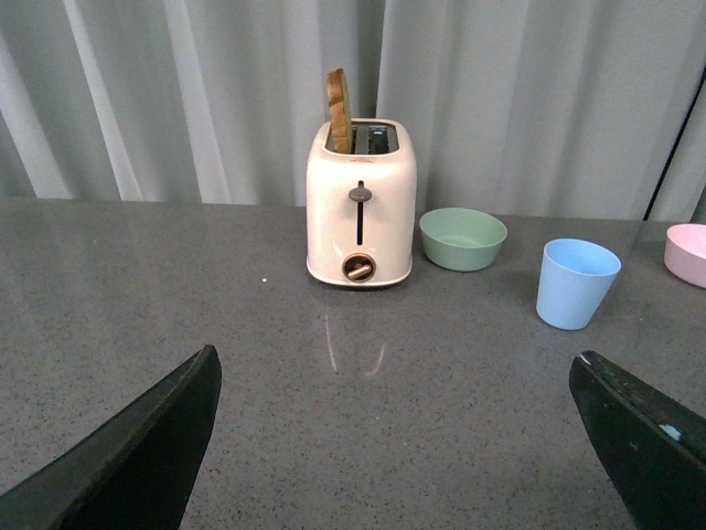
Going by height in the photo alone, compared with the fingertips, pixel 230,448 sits lower.
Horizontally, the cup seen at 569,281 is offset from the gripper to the right.
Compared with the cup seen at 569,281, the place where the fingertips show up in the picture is lower.
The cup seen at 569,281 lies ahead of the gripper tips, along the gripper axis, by 31cm.
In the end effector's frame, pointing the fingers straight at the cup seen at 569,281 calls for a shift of 22cm to the right and 17cm down.
